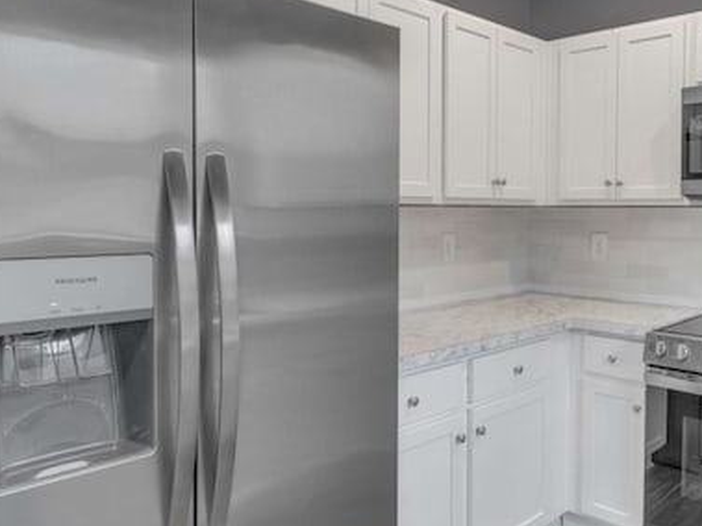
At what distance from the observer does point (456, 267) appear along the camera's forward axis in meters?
3.11

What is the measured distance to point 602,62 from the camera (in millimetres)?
2751

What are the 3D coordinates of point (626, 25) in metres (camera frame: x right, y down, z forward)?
(1.29, -1.11, 2.92)

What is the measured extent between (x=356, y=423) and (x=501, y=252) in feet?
6.45

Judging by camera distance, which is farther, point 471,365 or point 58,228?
point 471,365

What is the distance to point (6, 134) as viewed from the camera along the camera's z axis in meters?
1.06

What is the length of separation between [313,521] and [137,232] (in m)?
0.75

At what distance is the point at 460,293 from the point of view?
3130mm

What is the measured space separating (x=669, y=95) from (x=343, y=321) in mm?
1852

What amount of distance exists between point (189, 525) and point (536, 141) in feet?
7.22

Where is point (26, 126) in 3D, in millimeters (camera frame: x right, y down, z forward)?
(-492, -211, 1077)

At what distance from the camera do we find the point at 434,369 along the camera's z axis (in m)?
2.13

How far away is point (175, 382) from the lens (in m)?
1.25

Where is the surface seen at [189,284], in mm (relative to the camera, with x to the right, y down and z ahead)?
(-283, 36, 1239)

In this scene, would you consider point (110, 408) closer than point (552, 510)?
Yes

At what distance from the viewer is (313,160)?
1.43 m

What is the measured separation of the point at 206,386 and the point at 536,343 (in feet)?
5.15

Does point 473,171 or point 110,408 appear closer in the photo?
point 110,408

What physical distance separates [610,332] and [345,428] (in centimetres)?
141

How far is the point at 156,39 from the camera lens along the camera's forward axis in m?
1.19

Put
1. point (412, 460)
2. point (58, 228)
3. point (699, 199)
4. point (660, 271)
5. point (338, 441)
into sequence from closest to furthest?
point (58, 228) < point (338, 441) < point (412, 460) < point (699, 199) < point (660, 271)

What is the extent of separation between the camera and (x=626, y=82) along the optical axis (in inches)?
105

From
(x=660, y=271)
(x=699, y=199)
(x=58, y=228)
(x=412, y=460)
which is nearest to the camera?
(x=58, y=228)
